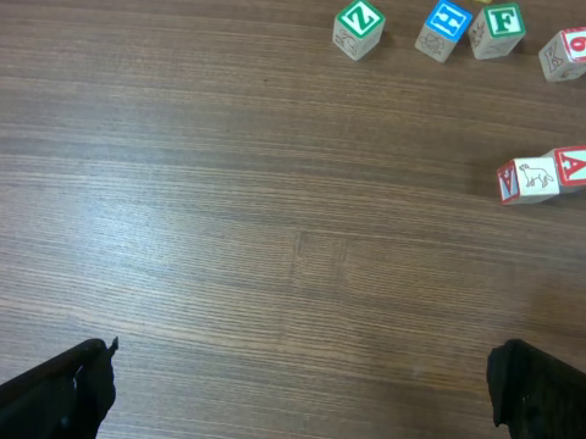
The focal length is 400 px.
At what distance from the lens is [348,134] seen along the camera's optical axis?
327 mm

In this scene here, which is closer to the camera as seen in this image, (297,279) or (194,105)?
(297,279)

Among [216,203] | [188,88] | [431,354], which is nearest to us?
[431,354]

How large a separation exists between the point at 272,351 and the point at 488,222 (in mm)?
196

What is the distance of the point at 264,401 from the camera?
28.8 centimetres

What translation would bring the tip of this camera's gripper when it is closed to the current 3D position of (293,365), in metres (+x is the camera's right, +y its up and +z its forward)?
(-0.002, -0.074, 0.197)

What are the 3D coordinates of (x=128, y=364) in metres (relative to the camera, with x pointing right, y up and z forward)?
(-0.122, -0.107, 0.298)

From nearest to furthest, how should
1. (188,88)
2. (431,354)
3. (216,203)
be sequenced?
(431,354)
(216,203)
(188,88)

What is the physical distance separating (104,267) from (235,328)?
0.113 m

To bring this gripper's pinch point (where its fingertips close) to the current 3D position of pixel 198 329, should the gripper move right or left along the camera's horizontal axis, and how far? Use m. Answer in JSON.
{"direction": "left", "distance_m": 0.074}

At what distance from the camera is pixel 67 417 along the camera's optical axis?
81 mm

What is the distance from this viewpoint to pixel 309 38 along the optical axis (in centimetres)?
34.7

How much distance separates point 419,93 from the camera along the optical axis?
0.333 m

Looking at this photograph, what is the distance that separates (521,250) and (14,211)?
0.406 meters

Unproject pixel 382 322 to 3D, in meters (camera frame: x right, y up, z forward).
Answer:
(0.068, -0.078, 0.296)

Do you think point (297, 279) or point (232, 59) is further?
point (232, 59)

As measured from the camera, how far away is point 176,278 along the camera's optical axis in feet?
1.015

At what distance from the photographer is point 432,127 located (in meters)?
0.326

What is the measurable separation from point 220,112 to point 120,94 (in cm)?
8.8

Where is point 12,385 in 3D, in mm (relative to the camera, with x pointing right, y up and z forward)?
(-49, -29, 70)

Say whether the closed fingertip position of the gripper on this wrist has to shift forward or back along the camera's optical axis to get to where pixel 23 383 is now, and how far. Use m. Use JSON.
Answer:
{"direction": "back", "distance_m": 0.024}

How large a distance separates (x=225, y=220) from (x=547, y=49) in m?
0.303

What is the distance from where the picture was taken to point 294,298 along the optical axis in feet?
0.993

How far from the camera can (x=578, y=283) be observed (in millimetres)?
295

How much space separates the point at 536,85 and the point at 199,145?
0.956 ft

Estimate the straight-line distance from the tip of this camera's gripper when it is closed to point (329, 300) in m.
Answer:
0.209

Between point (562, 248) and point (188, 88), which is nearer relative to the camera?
point (562, 248)
